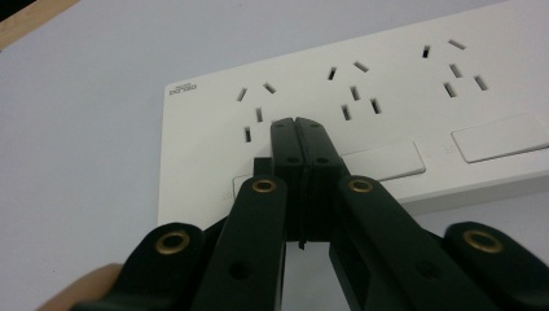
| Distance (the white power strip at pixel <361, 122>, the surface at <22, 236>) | 19 cm |
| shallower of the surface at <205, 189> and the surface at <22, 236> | the surface at <205, 189> |
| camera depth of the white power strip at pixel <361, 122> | 12 cm |
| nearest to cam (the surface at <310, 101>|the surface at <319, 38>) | the surface at <310, 101> |
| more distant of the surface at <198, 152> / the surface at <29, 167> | the surface at <29, 167> |
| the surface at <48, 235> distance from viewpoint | 15 cm |
